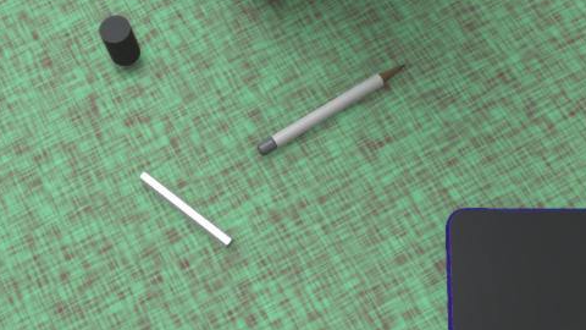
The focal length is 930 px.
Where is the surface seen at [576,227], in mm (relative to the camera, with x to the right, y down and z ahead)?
(151, 33, 495)

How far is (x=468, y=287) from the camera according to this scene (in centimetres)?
48.6

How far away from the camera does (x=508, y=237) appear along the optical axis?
0.495 m

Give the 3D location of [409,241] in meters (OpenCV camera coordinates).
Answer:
(0.064, 0.042, 0.506)

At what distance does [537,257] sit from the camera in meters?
0.490

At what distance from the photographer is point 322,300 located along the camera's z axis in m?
0.496

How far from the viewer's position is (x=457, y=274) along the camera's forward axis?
48.9 centimetres

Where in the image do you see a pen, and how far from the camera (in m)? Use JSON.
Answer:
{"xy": [326, 111], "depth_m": 0.532}

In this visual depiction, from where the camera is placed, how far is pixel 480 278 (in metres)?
0.487

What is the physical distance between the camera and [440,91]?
54.0cm

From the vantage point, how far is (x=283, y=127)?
1.763ft
